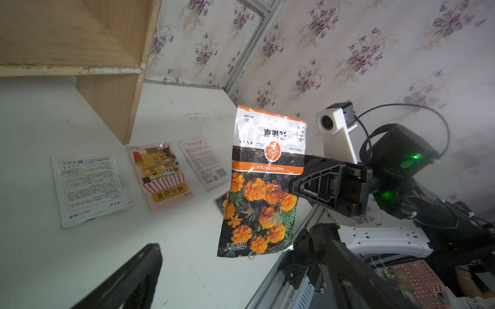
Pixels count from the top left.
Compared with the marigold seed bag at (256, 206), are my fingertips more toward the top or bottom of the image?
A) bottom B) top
A)

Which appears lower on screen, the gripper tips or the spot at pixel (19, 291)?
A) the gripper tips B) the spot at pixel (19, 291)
B)

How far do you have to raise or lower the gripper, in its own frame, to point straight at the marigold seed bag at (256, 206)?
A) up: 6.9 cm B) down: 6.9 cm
B)

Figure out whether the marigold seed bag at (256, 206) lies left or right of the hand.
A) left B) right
B)

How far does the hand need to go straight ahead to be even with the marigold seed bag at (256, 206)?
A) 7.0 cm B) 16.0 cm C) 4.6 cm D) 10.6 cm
D)

